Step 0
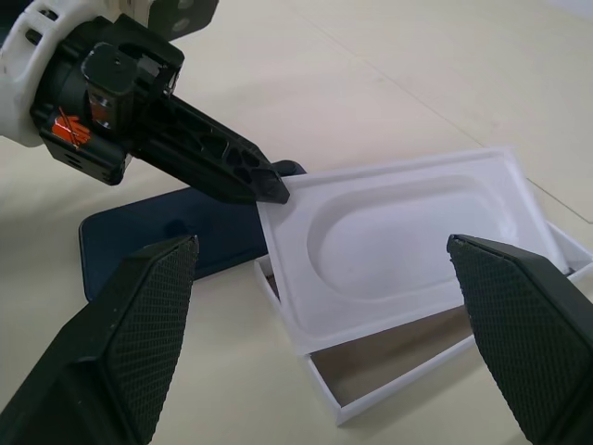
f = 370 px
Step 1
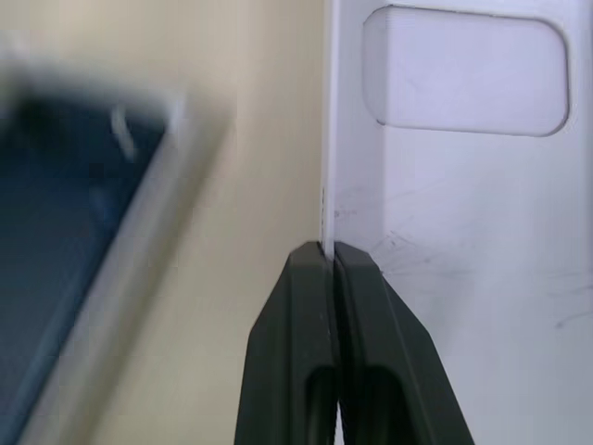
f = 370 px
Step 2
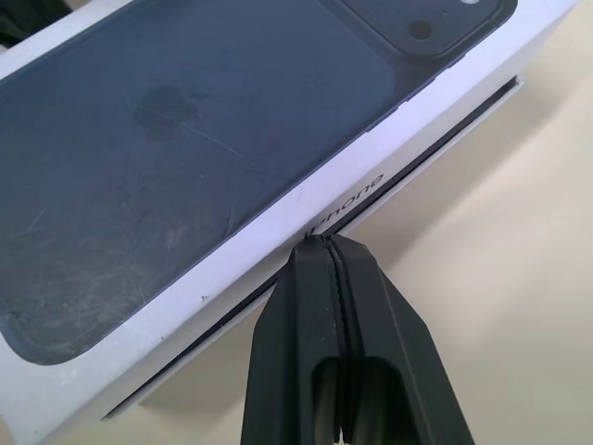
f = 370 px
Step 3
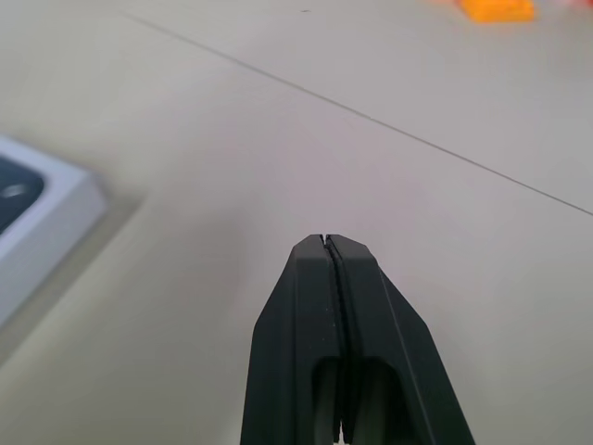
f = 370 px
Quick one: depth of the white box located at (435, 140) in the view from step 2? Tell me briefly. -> Estimated at 11.0 cm.
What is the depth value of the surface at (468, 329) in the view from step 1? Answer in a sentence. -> I'd say 10.5 cm.
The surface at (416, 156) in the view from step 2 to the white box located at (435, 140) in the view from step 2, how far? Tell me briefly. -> ~0.8 cm
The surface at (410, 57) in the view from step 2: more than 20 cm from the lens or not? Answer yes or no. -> No.
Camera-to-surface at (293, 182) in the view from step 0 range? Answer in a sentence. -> Its depth is about 19.0 cm.
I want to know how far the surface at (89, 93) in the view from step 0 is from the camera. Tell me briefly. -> 12.6 cm from the camera.
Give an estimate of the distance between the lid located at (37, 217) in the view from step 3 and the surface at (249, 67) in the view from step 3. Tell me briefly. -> Somewhere around 17.1 cm.
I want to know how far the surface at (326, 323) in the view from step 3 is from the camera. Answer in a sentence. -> I'd estimate 6.3 cm.
